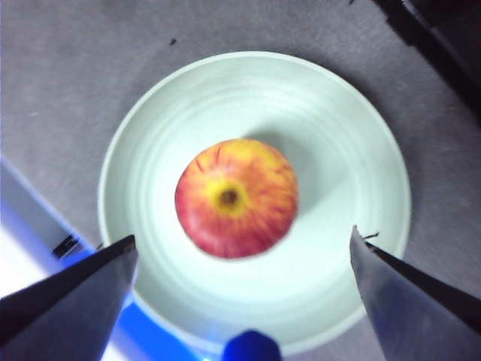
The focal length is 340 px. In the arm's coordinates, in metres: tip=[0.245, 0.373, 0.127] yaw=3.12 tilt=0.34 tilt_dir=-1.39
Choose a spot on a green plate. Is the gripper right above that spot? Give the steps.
Green plate: pixel (150, 173)
Where the gripper would land: (251, 226)
Gap right in the picture ≈ -0.075 m
Gap up in the picture ≈ 0.024 m
Picture right, in the arm's axes = (cos(yaw), sin(yaw)) = (cos(3.12), sin(3.12)) = (-1.000, 0.022)
Picture up, in the arm's axes = (-sin(yaw), cos(yaw)) = (-0.022, -1.000)
Move = gap right × picture right + gap up × picture up = -0.075 × (-1.000, 0.022) + 0.024 × (-0.022, -1.000) = (0.074, -0.026) m
Goal = tip + move = (0.245, 0.373) + (0.074, -0.026) = (0.319, 0.347) m
Length of the move = √(0.074² + (-0.026)²) = 0.078 m
Lined up (within 0.02 m)? 0.078 ≥ 0.02, so no
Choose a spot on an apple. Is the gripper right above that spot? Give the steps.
Apple: pixel (237, 197)
Where the gripper would land: (251, 226)
Gap right in the picture ≈ -0.007 m
Gap up in the picture ≈ 0.015 m
Picture right, in the arm's axes = (cos(yaw), sin(yaw)) = (cos(3.12), sin(3.12)) = (-1.000, 0.022)
Picture up, in the arm's axes = (-sin(yaw), cos(yaw)) = (-0.022, -1.000)
Move = gap right × picture right + gap up × picture up = -0.007 × (-1.000, 0.022) + 0.015 × (-0.022, -1.000) = (0.007, -0.015) m
Goal = tip + move = (0.245, 0.373) + (0.007, -0.015) = (0.252, 0.358) m
Length of the move = √(0.007² + (-0.015)²) = 0.017 m
Lined up (within 0.02 m)? 0.017 < 0.02, so yes
